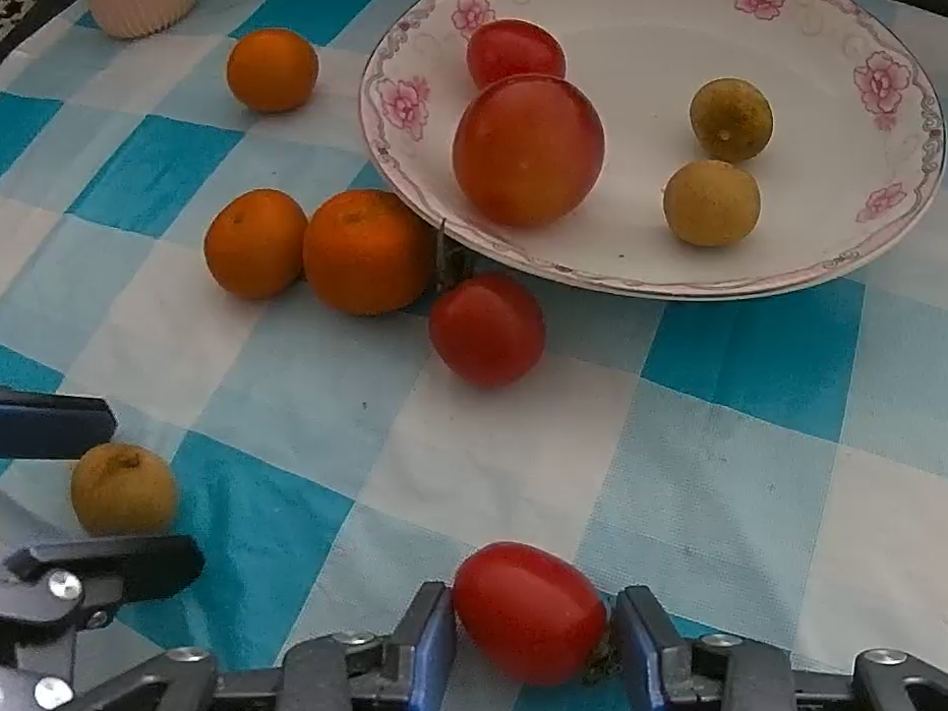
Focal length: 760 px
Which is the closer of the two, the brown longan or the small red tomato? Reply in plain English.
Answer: The small red tomato is nearer the lens.
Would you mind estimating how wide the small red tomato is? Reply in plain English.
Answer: 30 mm
